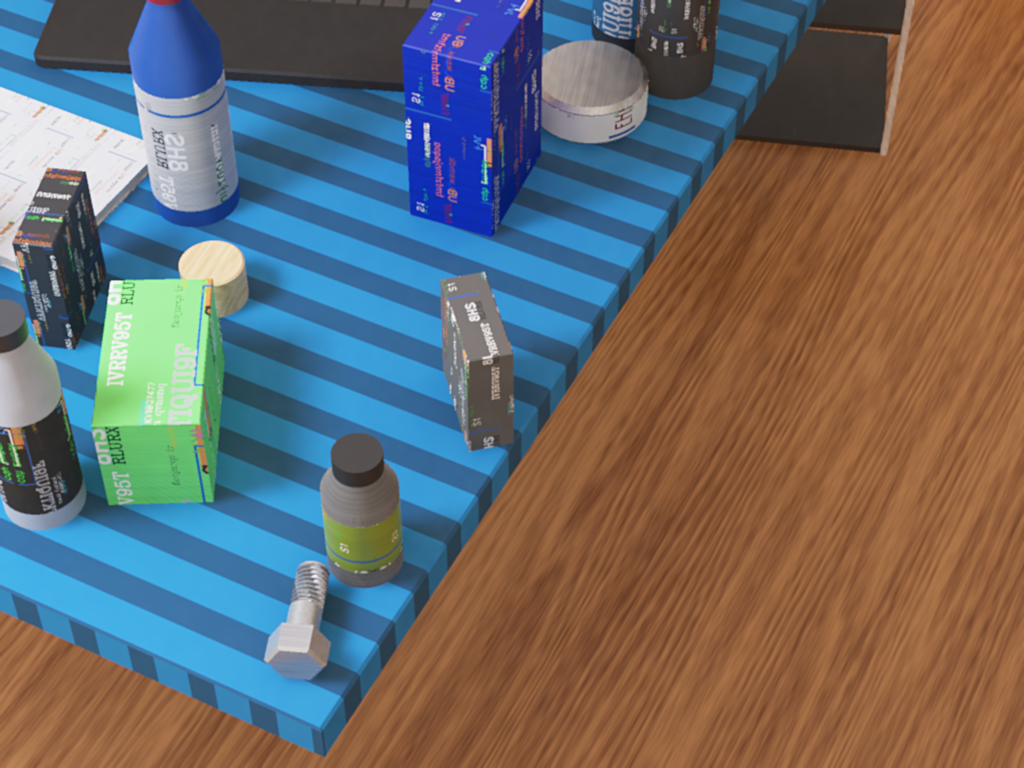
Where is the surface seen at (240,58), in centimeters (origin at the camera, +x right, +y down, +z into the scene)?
(-20.4, -24.5, 153.8)

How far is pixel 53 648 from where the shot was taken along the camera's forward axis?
225.5 centimetres

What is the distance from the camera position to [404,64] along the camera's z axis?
133.9 cm

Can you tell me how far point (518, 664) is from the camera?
2242mm

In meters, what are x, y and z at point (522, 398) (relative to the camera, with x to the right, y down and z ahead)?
(0.007, 0.009, 1.322)

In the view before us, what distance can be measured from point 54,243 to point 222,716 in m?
1.015

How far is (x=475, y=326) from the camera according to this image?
124.9 centimetres

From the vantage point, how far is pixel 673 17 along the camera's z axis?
4.820 feet

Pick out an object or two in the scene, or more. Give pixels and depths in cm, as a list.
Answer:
- bottle [361, 513]: 116.8 cm
- cylinder [218, 269]: 135.5 cm

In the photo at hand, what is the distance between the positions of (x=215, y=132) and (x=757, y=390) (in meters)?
1.255

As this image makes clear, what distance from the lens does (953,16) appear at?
3022 millimetres

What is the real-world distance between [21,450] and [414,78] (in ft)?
1.181

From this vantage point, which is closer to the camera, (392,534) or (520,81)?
(392,534)

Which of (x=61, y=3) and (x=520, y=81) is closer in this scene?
(x=520, y=81)

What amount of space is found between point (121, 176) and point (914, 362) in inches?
53.22

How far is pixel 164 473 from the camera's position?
4.070ft

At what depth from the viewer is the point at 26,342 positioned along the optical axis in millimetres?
1159
